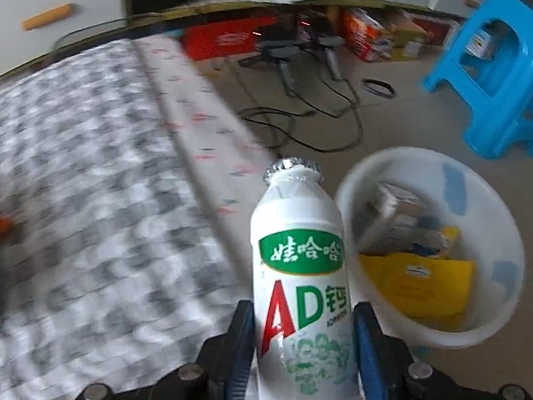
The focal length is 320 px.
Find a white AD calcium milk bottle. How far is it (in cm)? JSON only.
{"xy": [309, 394], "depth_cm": 9.0}
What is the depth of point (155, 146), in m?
0.231
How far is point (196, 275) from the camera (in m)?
0.186
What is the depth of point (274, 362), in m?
0.096
